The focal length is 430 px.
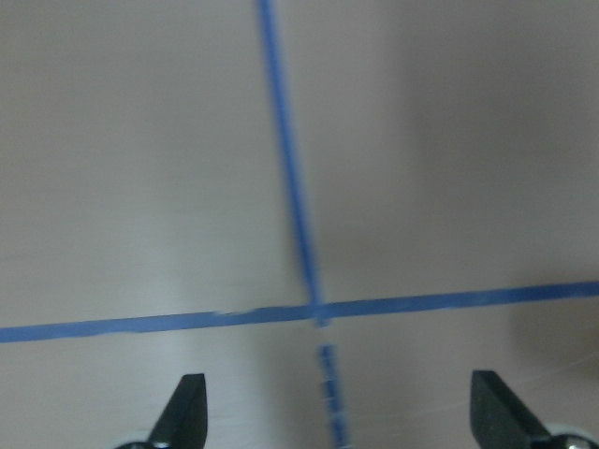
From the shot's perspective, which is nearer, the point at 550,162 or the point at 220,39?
the point at 220,39

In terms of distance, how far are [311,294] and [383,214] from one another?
69 millimetres

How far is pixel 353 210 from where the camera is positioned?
27.9 centimetres

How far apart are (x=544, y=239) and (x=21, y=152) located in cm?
33.6

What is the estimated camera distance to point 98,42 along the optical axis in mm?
257

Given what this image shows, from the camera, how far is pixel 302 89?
27.4 centimetres

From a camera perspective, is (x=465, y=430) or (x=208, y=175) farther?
(x=465, y=430)

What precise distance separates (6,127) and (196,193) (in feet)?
0.375

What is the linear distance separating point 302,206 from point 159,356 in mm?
128

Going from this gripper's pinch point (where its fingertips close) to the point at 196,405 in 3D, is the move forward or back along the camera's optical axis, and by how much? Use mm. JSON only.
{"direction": "back", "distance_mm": 27}

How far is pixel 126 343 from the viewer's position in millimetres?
264

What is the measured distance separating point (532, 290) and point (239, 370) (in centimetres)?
20.3

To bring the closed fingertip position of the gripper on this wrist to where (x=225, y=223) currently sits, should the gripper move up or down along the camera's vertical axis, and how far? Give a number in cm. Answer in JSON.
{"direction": "up", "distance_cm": 5.9}

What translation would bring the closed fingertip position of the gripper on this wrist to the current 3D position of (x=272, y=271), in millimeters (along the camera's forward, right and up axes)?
(114, -31, 29)

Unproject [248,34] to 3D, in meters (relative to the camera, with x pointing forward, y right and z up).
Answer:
(0.269, -0.033, 0.119)

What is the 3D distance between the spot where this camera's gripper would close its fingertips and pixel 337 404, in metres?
0.134

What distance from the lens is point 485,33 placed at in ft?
0.948

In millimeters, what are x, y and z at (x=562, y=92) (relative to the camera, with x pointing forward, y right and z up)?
(297, 179, 92)

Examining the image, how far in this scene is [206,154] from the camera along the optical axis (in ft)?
0.877

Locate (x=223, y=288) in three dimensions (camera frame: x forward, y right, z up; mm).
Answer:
(271, -49, -39)

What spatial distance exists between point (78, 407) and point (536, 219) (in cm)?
31.8

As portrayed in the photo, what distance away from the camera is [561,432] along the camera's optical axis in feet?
0.977

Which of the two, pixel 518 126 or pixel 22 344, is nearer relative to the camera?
pixel 22 344

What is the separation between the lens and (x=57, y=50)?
25.4 centimetres

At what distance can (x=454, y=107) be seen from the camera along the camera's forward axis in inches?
11.30
